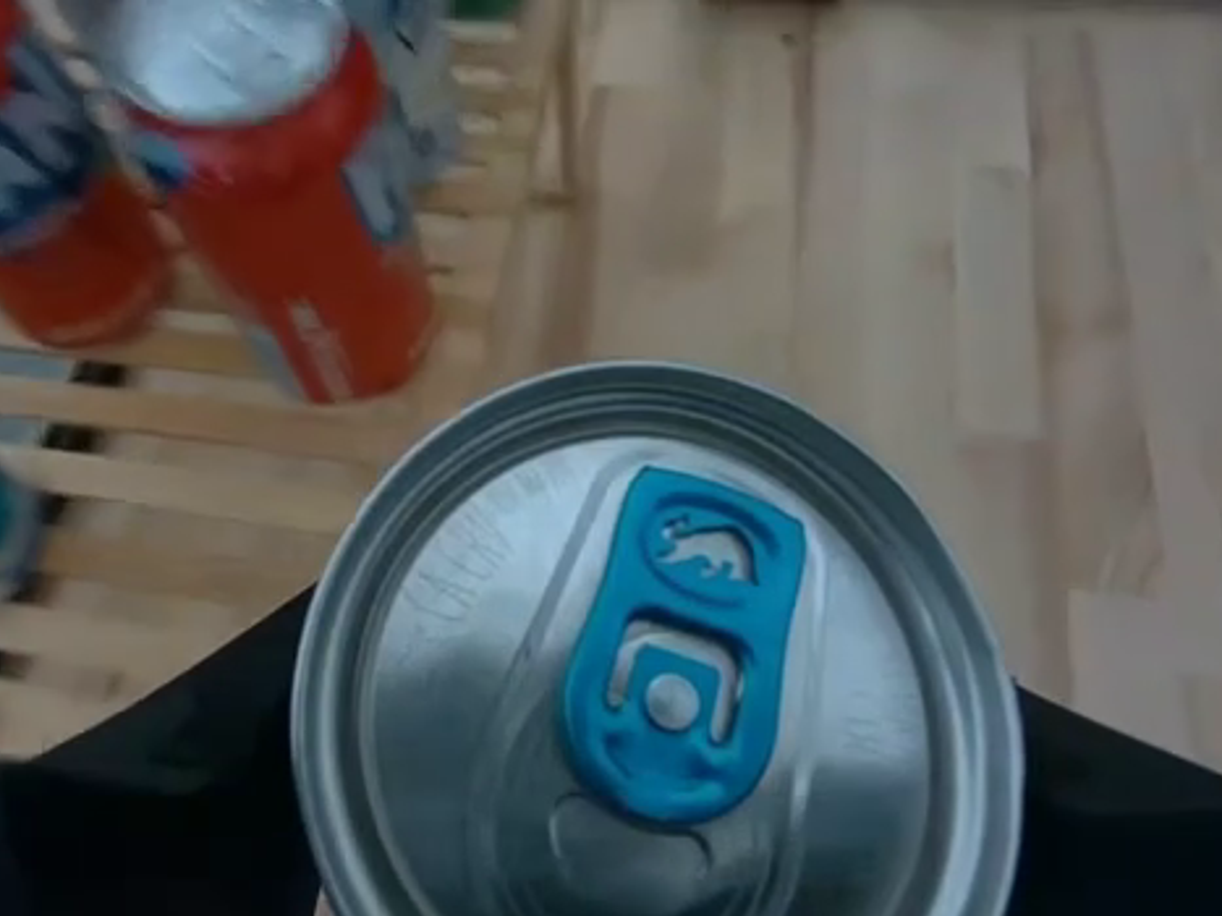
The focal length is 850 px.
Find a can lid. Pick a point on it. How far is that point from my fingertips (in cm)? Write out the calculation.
Where the fingertips would meet: at (586, 628), depth ≈ 11.0 cm
Can lid: at (215, 61), depth ≈ 18.9 cm
Forward = object depth - fingertip depth = 18.9 - 11.0 = 7.9 cm
Right of the fingertips ≈ -7.6 cm
Down from the fingertips ≈ -11.3 cm
Distance = sqrt(forward^2 + right^2 + down^2) = sqrt(7.9^2 + (-7.6)^2 + (-11.3)^2) = 15.7 cm
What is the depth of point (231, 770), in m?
0.06
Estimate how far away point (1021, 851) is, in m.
0.06
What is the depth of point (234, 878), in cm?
6.2
